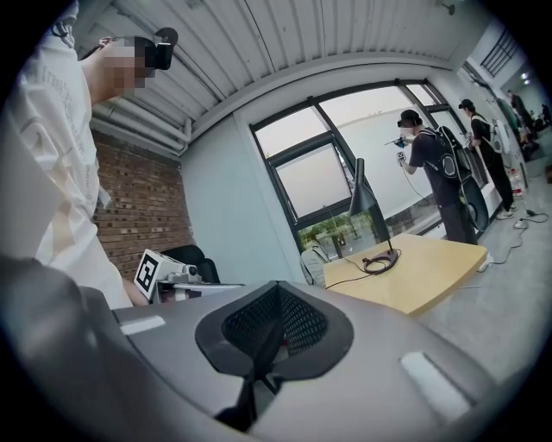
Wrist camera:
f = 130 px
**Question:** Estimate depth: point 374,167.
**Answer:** Around 1.25 m.

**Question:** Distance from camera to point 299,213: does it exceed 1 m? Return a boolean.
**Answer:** true

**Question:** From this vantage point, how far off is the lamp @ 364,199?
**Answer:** I'd say 0.51 m.

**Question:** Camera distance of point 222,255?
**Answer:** Maybe 1.34 m.

